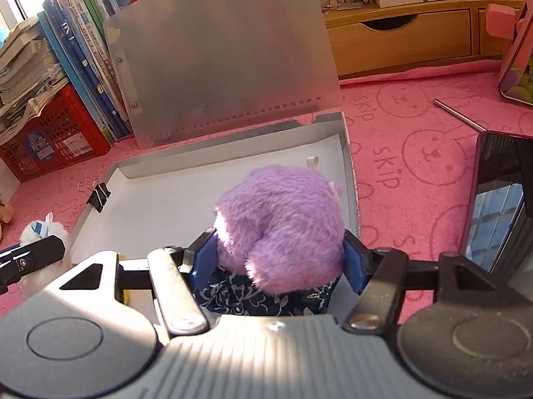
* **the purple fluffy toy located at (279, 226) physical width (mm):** 54
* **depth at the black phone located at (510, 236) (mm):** 159
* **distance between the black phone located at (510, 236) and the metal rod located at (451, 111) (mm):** 166
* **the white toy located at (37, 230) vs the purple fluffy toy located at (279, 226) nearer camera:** purple fluffy toy
